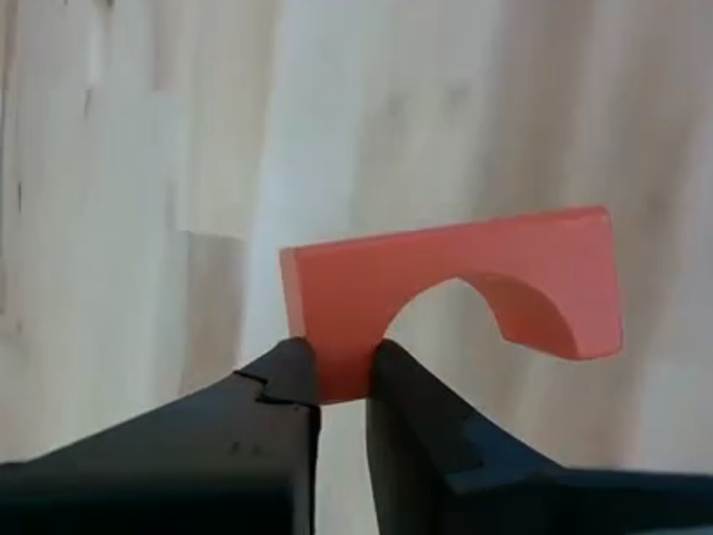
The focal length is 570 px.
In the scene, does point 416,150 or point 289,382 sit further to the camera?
point 416,150

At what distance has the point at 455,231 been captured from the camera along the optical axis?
10.7cm

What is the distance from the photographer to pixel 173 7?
242 mm

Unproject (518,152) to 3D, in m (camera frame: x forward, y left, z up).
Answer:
(0.246, -0.066, 0.048)

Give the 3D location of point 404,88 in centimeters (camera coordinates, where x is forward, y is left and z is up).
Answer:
(24.4, -1.9, 7.5)

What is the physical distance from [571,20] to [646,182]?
0.072 m

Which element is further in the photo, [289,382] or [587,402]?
[587,402]

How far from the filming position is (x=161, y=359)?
0.868ft

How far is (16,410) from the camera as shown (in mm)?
271

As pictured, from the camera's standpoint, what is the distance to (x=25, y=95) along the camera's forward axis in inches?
9.82

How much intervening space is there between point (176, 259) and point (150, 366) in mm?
55

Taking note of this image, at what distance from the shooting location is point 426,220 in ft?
0.825

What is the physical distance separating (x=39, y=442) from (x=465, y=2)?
0.288 metres

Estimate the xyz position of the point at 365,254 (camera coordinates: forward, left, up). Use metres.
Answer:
(0.104, -0.001, 0.002)

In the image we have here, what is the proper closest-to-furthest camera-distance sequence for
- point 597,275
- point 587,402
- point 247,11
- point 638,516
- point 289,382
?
point 638,516
point 289,382
point 597,275
point 247,11
point 587,402

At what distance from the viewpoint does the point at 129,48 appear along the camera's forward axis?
9.65 inches

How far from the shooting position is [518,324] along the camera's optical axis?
0.134m

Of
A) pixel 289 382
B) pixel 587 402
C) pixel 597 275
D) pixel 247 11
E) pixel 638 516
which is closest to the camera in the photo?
pixel 638 516

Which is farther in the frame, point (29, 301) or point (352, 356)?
point (29, 301)

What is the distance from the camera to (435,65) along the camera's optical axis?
242 millimetres

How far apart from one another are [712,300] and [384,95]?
0.159 metres

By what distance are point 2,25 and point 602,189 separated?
10.88 inches

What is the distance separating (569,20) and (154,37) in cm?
17.4
